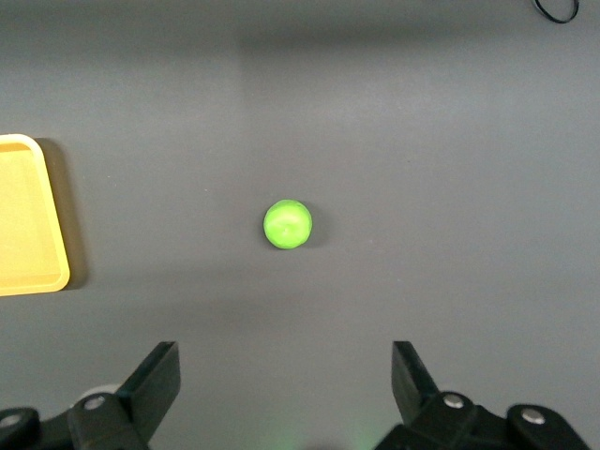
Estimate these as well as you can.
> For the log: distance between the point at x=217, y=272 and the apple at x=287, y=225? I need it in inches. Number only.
7.0
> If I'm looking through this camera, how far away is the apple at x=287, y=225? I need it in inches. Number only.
21.7
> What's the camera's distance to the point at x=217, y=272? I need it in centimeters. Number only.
64.1
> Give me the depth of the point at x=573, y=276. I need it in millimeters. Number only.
637
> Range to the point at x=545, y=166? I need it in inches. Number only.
23.6
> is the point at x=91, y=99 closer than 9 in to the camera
No
